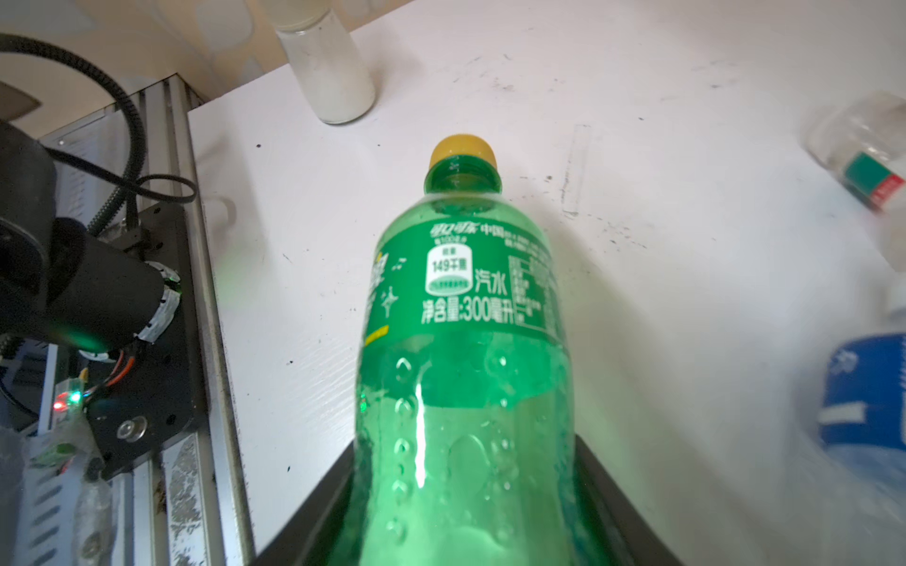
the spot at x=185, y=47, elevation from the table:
22 mm.
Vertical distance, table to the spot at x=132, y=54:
34 mm.
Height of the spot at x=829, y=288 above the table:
0 mm.
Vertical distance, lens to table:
198 mm.
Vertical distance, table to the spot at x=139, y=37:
44 mm.
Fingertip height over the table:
92 mm.
